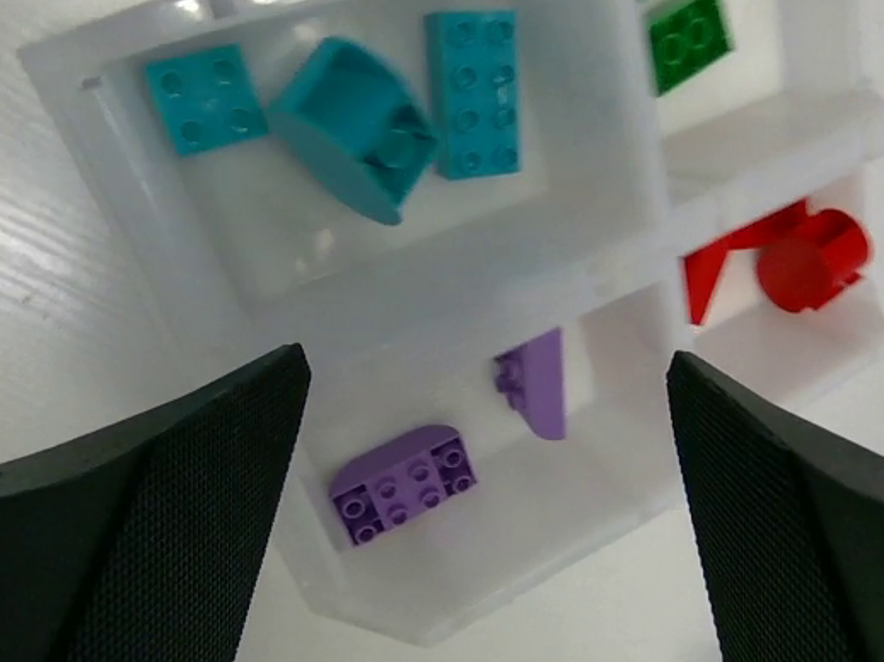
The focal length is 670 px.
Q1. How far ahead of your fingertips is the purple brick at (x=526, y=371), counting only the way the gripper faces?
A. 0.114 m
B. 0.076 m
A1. B. 0.076 m

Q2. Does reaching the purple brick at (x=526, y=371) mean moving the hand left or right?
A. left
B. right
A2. B. right

